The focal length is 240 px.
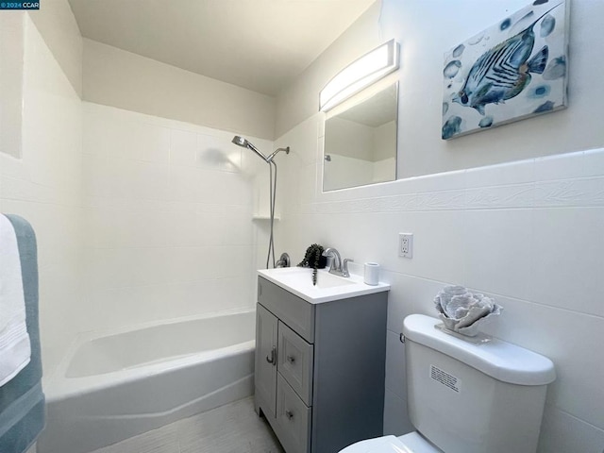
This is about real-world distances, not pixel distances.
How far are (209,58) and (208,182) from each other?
36.2 inches

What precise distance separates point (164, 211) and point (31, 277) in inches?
47.7

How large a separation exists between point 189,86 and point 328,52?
3.77 ft

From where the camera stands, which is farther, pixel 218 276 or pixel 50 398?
pixel 218 276

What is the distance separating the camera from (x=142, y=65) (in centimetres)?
178

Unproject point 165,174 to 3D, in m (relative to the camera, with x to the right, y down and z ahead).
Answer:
(-1.07, -0.41, 1.87)

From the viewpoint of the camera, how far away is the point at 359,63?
4.16ft

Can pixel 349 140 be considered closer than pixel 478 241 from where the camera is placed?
No

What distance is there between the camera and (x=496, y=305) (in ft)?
2.46

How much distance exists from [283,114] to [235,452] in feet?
7.70

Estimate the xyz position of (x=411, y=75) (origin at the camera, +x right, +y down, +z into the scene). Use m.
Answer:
(0.50, -0.69, 1.09)

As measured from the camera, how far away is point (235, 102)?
2127 mm

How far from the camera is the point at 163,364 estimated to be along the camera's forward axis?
1.36 metres

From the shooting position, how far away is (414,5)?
108 cm

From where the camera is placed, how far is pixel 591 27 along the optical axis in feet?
2.10

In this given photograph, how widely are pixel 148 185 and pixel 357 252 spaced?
1625 millimetres

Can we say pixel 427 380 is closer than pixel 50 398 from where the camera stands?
Yes

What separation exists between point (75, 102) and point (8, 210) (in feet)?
3.39

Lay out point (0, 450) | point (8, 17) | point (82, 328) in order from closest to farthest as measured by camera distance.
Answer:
1. point (0, 450)
2. point (8, 17)
3. point (82, 328)

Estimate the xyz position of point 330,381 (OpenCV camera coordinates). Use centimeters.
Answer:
(12, 64, 98)

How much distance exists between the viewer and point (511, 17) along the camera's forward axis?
2.52 feet

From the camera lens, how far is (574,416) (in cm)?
65

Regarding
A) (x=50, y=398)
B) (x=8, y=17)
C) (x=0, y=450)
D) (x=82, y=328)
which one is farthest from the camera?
(x=82, y=328)
